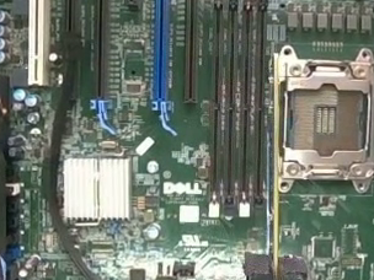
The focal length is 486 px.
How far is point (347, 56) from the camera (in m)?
0.345
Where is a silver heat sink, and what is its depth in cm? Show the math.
Pixel: (99, 187)
Opposite edges: (63, 189), (131, 189)
Size in pixels = 131 - 63 = 68 px
Physical size: about 4.6 cm
Distance from the camera = focal length * physical size / size in pixels = 486 * 4.6 / 68 = 32.9 cm
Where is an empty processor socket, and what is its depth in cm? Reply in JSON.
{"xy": [325, 122], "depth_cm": 34.4}
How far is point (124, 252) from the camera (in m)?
0.341
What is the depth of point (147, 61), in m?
0.338
